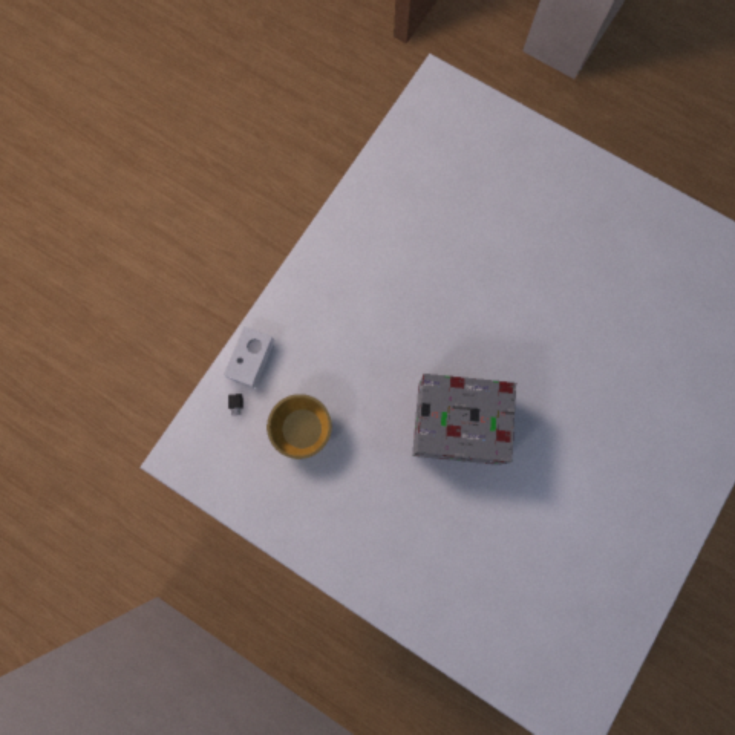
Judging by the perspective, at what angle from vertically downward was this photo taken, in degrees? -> 11
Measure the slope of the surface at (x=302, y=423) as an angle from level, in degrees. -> 0
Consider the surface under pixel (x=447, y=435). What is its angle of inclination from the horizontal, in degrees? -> 0
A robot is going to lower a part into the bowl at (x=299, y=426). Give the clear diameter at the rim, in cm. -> 8
